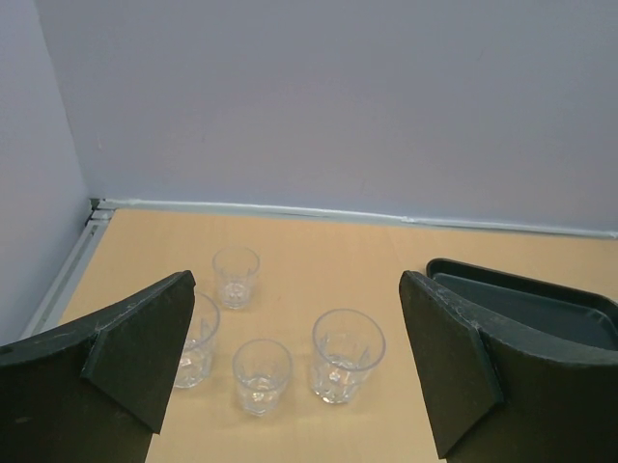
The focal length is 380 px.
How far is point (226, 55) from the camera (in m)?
0.57
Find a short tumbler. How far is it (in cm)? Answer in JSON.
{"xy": [349, 340], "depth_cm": 47.5}
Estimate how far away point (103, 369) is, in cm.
8.6
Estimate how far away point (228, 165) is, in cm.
69.0
